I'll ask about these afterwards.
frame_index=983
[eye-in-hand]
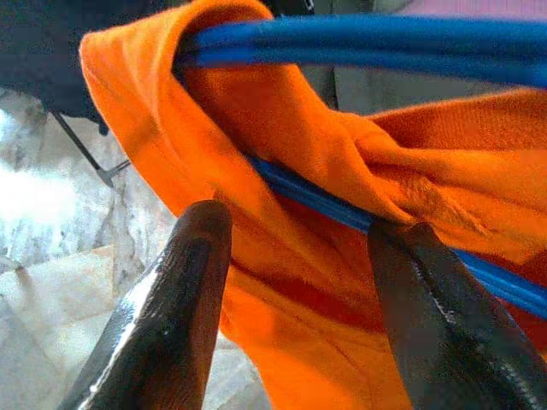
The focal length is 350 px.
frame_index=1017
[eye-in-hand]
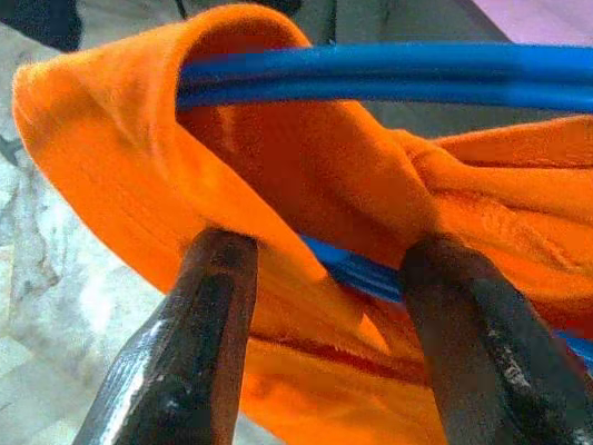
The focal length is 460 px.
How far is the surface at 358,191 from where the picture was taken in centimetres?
8.8 centimetres

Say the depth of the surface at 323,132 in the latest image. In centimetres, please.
8.3 centimetres

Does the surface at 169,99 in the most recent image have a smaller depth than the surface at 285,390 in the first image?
yes

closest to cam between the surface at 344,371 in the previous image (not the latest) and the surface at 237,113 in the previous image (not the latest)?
the surface at 237,113 in the previous image (not the latest)

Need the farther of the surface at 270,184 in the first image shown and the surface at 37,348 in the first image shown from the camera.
the surface at 37,348 in the first image shown

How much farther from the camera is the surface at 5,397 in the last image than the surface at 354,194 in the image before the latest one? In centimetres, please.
66.6 centimetres

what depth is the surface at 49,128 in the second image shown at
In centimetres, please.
9.2 centimetres

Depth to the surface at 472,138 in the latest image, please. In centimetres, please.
8.3 centimetres

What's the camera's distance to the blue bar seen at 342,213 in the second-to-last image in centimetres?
9.0 centimetres

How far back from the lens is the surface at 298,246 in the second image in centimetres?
9.2 centimetres

